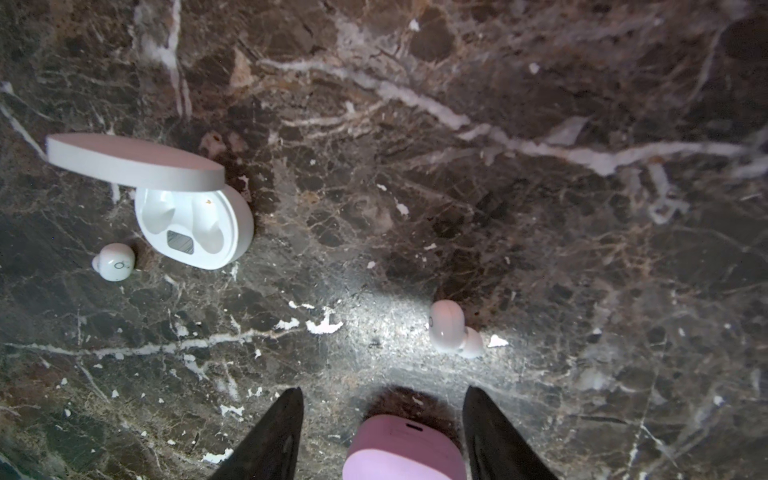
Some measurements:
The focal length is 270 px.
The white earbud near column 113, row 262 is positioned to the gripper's left.
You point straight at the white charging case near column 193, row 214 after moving 0.085 m left and 0.045 m up.
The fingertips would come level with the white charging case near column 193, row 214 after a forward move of 0.056 m.
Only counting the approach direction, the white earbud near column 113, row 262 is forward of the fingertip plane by 0.072 m.
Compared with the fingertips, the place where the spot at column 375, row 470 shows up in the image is lower.
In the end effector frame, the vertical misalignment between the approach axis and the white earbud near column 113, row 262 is 0.013 m up.
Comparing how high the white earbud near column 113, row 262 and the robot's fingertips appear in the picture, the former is higher.
